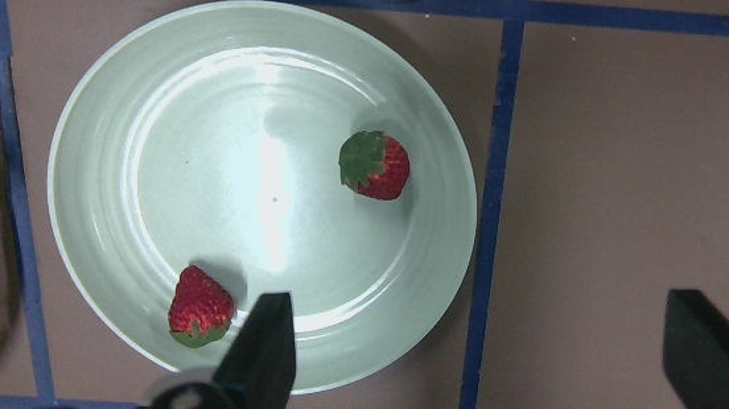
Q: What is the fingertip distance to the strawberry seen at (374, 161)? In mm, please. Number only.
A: 127
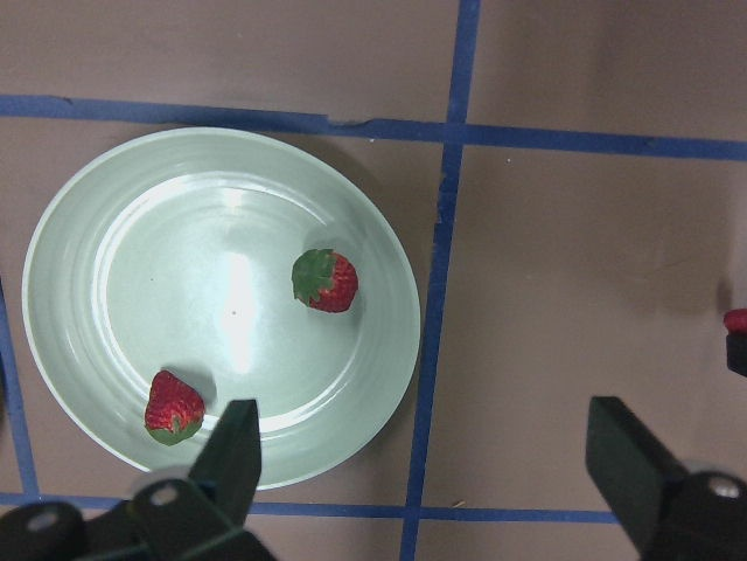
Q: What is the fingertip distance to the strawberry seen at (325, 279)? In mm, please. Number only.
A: 116
